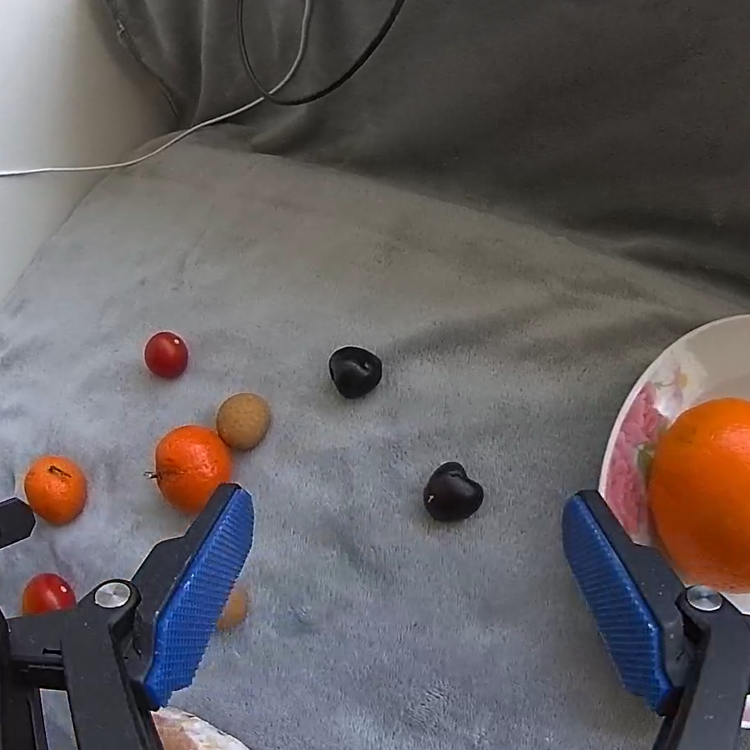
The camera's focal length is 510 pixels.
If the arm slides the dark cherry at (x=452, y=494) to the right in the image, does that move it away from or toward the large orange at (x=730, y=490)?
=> toward
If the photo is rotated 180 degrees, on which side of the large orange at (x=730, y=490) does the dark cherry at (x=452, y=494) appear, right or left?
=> right
